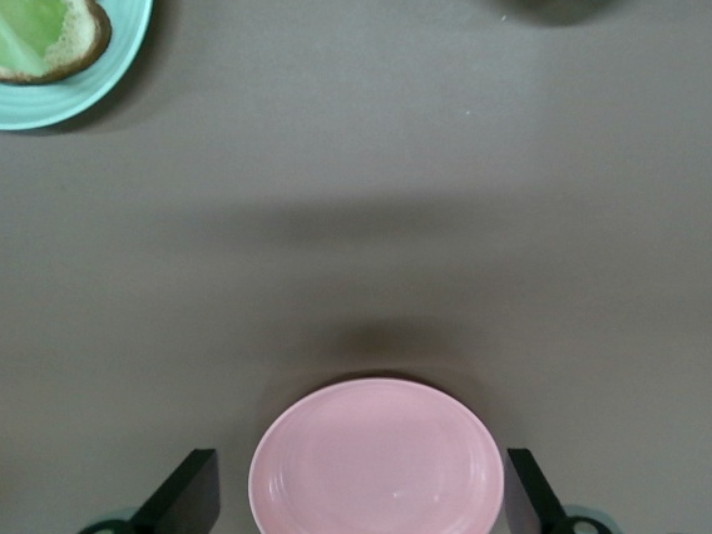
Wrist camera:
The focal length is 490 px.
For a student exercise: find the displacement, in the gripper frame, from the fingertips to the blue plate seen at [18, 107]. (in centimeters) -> 22.3 cm to the left, 15.5 cm up and 14.8 cm forward in the gripper frame.
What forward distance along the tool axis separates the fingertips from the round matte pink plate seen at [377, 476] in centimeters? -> 22.6 cm from the fingertips.
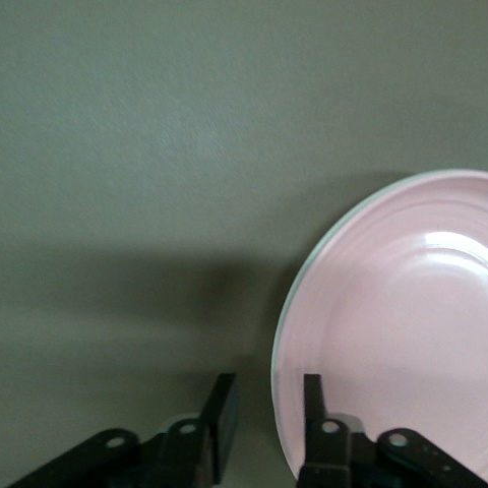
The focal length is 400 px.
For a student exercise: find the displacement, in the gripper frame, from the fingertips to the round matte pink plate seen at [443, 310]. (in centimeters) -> 9.5 cm to the right, 2.2 cm up and 6.2 cm forward in the gripper frame.
